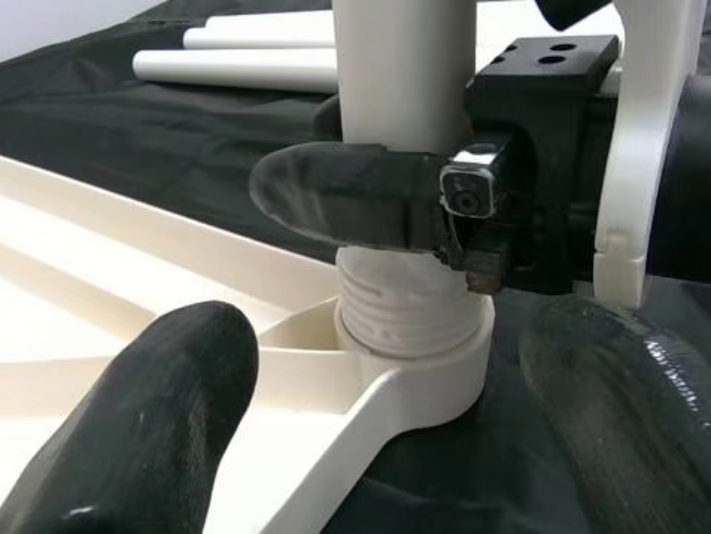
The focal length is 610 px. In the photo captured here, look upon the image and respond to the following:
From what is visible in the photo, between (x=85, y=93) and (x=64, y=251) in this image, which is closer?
(x=64, y=251)

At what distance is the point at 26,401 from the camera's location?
206 mm

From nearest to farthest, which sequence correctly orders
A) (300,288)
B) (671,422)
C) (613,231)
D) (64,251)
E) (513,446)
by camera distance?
(671,422), (613,231), (513,446), (300,288), (64,251)

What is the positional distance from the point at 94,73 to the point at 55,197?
0.253 m

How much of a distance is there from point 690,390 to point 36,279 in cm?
26.8

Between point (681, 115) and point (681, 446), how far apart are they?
0.277ft

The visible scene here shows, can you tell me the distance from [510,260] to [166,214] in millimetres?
180

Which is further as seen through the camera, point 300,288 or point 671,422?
point 300,288

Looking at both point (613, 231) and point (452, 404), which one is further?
point (452, 404)

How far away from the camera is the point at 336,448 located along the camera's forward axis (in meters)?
0.160

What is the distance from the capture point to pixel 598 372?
0.075 m

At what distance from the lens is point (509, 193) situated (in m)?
0.129

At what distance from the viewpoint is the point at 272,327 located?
0.218 meters

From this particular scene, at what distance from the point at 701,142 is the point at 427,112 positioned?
58 mm

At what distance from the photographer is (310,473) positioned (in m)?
0.151

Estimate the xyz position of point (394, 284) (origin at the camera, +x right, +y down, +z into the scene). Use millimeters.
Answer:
(11, 5, 166)

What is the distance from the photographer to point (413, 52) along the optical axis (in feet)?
0.454

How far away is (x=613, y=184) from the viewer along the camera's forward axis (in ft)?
0.386

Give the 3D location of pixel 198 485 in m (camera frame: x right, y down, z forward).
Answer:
(-0.019, 0.026, 0.071)

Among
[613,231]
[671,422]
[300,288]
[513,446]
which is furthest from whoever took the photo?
[300,288]

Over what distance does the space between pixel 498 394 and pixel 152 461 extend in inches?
6.35

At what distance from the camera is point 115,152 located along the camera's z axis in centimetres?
37.8

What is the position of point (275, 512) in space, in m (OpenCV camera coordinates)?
(-0.019, 0.059, 0.141)
